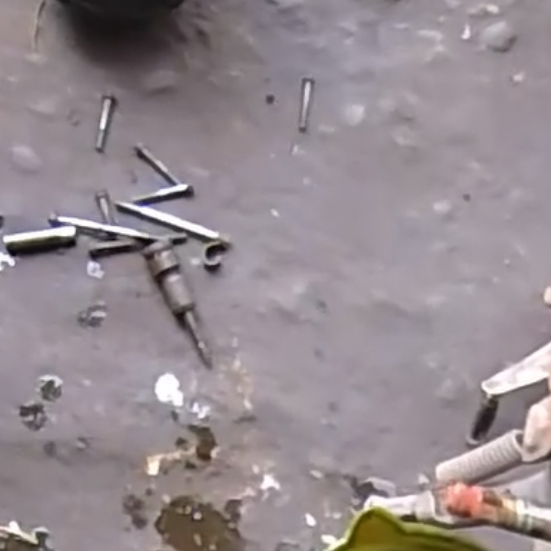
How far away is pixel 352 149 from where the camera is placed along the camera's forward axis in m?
0.68

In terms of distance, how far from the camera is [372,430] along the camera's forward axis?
61.8cm

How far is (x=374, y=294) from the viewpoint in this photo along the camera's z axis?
646 mm

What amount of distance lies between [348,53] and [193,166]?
0.16 metres

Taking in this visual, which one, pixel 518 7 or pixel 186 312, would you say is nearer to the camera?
pixel 186 312

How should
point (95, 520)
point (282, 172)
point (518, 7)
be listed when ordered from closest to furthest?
point (95, 520), point (282, 172), point (518, 7)

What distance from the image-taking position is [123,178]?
2.077ft

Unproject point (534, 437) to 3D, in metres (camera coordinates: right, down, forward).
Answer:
(0.109, 0.068, 0.405)

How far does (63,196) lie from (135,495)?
21.4 cm

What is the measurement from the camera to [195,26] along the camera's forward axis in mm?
685

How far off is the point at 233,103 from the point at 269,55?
0.174 ft

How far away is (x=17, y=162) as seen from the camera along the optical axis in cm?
62.7

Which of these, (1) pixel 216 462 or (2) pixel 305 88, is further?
(2) pixel 305 88

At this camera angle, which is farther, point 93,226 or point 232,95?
point 232,95

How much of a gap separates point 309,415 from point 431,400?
84mm

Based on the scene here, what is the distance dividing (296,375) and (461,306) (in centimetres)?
12.9

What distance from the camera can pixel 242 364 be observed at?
24.33 inches

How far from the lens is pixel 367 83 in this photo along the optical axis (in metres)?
0.70

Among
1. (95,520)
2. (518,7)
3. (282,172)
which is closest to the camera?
(95,520)

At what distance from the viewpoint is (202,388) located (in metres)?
0.60

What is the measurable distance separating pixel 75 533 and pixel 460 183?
37.4 centimetres

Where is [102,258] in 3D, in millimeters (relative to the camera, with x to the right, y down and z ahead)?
(-123, -12, 615)

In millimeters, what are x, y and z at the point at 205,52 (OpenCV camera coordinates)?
(-55, -176, 683)
